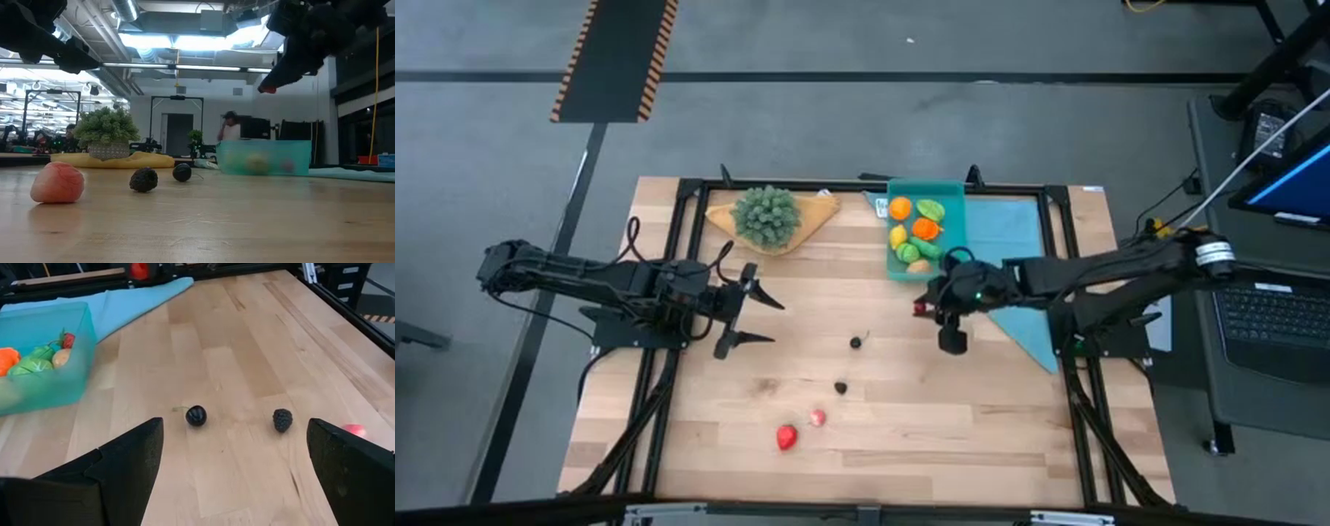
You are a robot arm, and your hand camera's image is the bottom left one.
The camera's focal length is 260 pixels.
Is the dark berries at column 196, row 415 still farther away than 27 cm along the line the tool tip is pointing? Nope
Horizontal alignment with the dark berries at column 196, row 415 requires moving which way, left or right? left
